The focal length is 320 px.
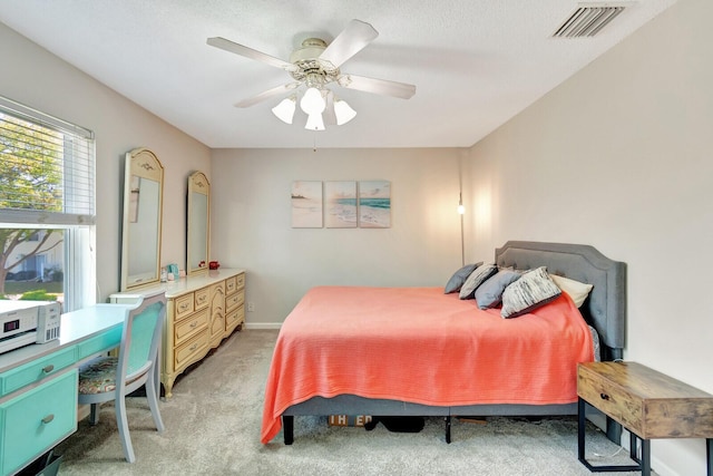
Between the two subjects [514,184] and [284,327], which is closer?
[284,327]

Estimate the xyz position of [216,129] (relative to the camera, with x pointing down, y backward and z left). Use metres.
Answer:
(-1.22, -3.56, 1.57)

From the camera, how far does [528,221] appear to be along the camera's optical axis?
3002mm

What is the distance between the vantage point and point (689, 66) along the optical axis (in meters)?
1.57

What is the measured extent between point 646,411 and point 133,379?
8.96 feet

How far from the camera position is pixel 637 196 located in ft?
6.09

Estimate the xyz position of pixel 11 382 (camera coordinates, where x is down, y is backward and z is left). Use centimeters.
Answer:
(62, -136, 148)

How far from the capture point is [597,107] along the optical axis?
2150 millimetres

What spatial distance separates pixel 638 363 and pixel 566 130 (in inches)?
66.2

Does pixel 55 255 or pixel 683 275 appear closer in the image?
pixel 683 275

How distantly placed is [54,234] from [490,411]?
10.2 ft

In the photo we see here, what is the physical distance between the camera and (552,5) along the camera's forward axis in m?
1.61

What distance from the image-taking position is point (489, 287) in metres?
2.53

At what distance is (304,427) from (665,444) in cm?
206

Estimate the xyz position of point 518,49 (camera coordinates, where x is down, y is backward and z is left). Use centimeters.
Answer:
(-119, -201, -103)

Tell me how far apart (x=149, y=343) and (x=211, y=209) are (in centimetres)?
257

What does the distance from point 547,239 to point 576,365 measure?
115 centimetres

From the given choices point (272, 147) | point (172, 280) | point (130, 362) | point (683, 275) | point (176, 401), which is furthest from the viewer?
point (272, 147)

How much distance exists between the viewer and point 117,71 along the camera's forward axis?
7.43 ft

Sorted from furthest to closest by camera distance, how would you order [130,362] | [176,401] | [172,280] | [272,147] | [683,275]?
[272,147]
[172,280]
[176,401]
[130,362]
[683,275]

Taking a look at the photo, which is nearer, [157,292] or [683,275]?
[683,275]

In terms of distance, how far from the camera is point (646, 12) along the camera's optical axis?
5.54 feet

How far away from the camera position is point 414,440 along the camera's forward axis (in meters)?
2.02
